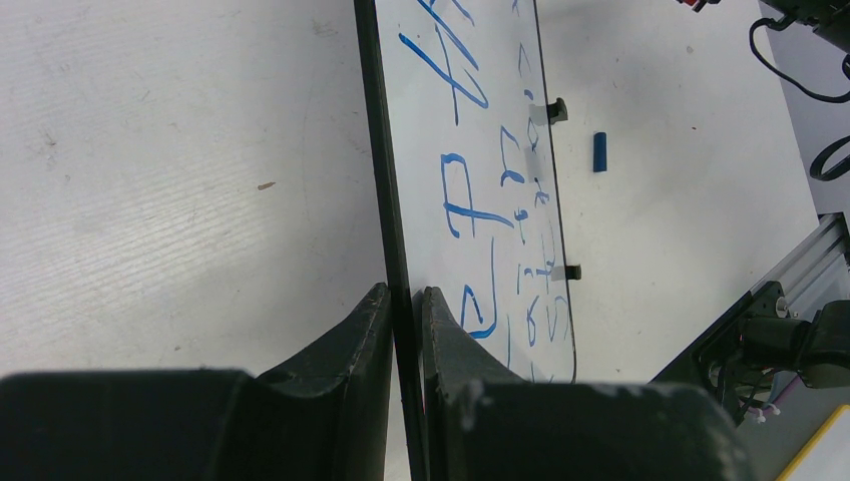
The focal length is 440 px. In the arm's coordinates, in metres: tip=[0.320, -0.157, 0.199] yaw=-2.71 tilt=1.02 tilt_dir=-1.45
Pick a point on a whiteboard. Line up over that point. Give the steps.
Whiteboard: pixel (464, 87)
Where the gripper would land: (303, 282)
Error right in the picture ~ 0.043 m
Error up in the picture ~ 0.096 m
Picture right, in the arm's axes = (cos(yaw), sin(yaw)) = (cos(-2.71), sin(-2.71)) = (-0.908, -0.418)
Picture up, in the arm's axes = (-sin(yaw), cos(yaw)) = (0.418, -0.908)
Move = error right * picture right + error up * picture up = 0.043 * (-0.908, -0.418) + 0.096 * (0.418, -0.908) = (0.001, -0.105) m
New position = tip + move = (0.320, -0.157) + (0.001, -0.105) = (0.321, -0.262) m
Length of the move = sqrt(0.001**2 + (-0.105)**2) = 0.105 m
Lined up before moving (within 0.02 m)? 0.105 >= 0.02, so no
